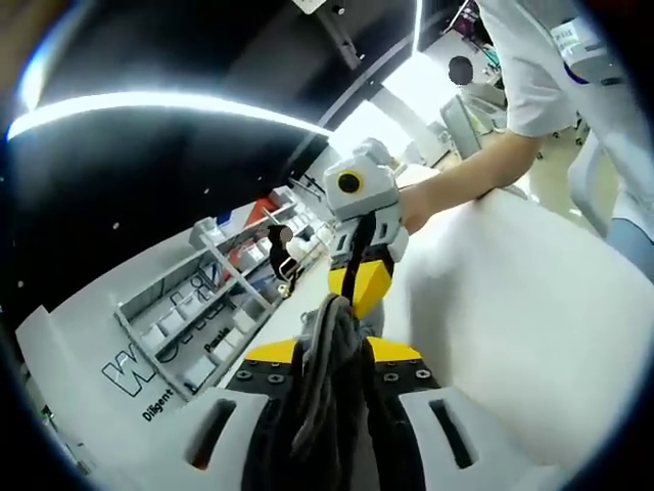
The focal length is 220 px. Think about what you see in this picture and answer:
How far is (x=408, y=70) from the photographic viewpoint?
3817 mm

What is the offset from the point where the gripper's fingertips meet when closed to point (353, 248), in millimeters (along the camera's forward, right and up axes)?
(92, 25, 47)

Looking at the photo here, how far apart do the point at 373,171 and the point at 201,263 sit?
3.19 meters

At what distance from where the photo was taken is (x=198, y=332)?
88.92 inches

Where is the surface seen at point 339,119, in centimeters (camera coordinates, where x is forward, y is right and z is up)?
(519.0, 24.6, 342.5)

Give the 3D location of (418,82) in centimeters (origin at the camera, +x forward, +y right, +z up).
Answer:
(391.1, 217.7, 403.2)

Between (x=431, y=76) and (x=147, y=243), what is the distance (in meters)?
6.78

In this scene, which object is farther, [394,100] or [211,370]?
[394,100]

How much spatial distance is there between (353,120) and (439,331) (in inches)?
238.78

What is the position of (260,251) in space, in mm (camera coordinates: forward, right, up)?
(3211, -1088, -94)

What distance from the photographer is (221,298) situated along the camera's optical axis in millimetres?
2658

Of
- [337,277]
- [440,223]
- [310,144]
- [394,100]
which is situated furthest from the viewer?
[310,144]

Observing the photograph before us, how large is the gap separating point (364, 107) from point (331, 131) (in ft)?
3.73

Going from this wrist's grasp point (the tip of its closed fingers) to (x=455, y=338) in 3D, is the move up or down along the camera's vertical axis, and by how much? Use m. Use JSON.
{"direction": "down", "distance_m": 0.024}

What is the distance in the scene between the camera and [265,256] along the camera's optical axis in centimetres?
319.7

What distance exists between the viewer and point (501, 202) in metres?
0.21

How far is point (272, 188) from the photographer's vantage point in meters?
5.52

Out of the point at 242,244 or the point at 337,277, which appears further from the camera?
the point at 242,244

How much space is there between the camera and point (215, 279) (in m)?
2.93

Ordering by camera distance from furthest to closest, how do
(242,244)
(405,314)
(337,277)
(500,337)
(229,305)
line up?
(242,244) → (229,305) → (405,314) → (337,277) → (500,337)

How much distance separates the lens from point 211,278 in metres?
2.90

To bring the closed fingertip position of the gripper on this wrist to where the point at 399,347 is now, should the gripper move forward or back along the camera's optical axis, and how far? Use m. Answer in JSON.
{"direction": "back", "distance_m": 0.031}

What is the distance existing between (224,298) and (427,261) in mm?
3164

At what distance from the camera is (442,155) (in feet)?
15.14

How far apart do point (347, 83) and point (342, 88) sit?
0.18m

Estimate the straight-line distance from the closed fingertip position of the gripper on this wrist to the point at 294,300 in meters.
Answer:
0.96

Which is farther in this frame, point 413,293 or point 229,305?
point 229,305
